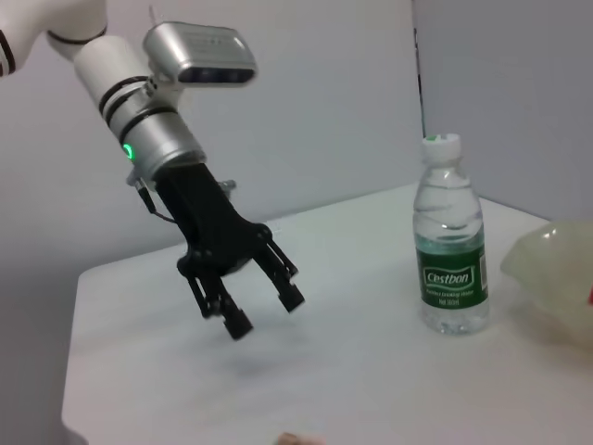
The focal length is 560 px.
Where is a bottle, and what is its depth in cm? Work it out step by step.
Position in the image: (447, 210)
Edges: (440, 136), (458, 334)
Apparent size = √((458 − 440)² + (334 − 136)²) = 199 px
True size ≈ 18.2 cm
Depth = focal length × true size / apparent size = 560 × 18.2 / 199 = 51.2 cm
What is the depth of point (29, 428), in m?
0.905
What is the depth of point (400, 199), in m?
0.920
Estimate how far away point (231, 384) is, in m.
0.499
